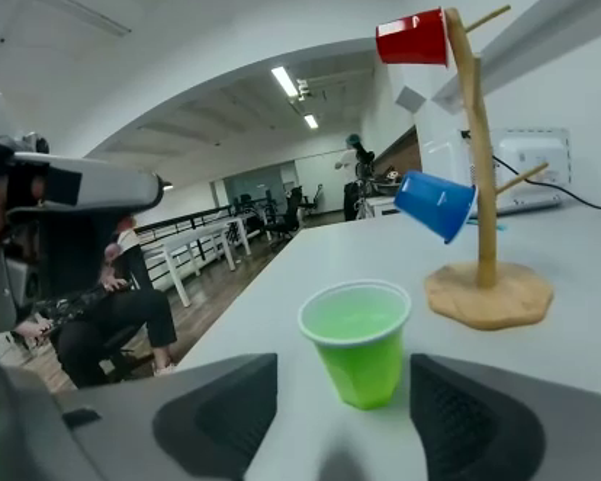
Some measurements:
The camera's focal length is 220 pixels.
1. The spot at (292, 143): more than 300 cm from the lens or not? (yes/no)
Yes
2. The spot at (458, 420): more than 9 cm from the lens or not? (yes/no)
No
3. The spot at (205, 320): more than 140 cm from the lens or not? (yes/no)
Yes
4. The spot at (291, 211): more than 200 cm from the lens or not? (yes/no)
Yes
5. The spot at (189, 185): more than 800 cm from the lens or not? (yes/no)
No
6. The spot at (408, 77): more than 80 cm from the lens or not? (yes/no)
Yes
